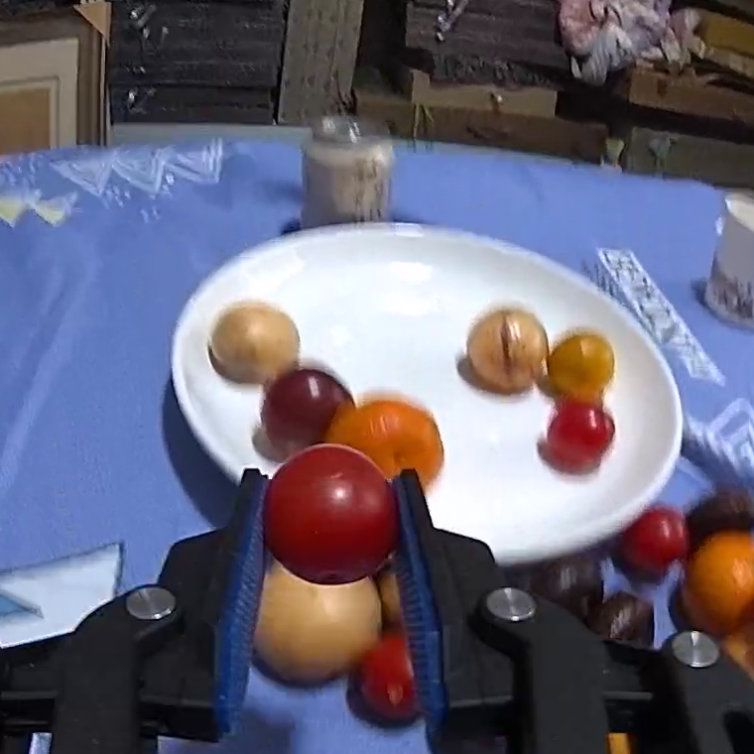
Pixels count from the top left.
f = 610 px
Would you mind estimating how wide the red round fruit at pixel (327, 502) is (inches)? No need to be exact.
Something like 1 inch.
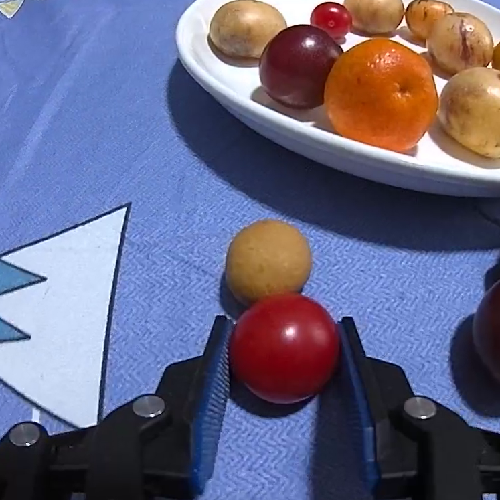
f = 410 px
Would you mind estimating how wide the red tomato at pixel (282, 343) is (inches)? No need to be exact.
Something like 1 inch.
